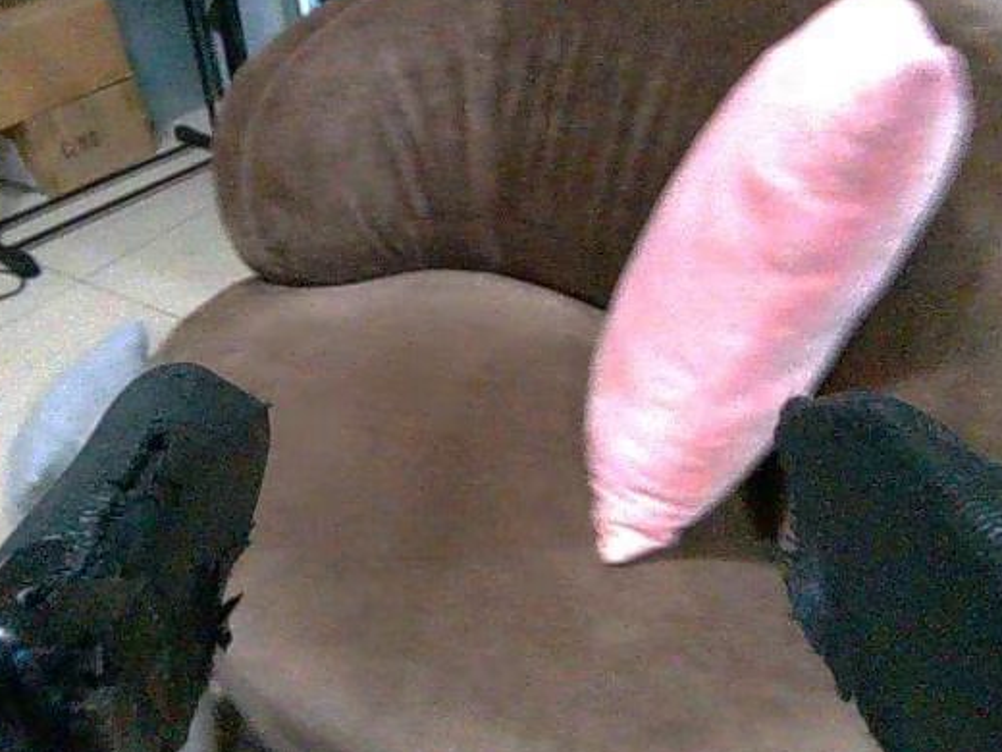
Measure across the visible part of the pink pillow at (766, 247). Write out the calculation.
Physical size ~ 36.5 cm
Edge pixels: (593, 495), (926, 20)
Size in the image = sqrt((926 - 593)**2 + (495 - 20)**2) = 580 px
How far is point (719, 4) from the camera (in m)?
0.725
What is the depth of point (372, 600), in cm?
54.4
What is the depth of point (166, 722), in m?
0.074
